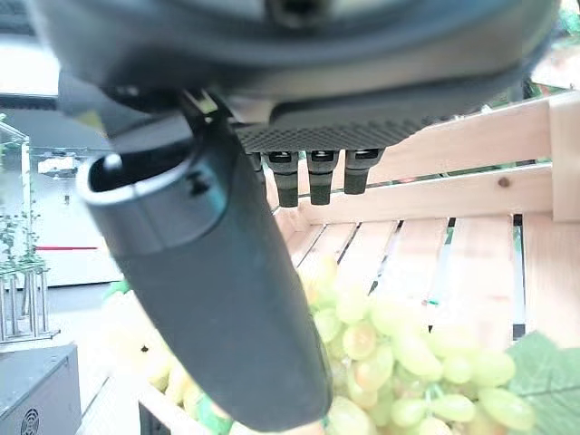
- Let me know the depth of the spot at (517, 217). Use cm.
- Around 24.9 centimeters.
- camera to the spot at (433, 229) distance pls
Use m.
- Close to 0.288 meters.
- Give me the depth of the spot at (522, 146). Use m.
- About 0.233 meters from the camera.
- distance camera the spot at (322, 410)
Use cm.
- Approximately 9.0 centimeters.
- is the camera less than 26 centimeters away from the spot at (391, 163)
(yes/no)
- No.
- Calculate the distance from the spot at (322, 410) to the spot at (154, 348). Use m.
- Close to 0.133 meters.
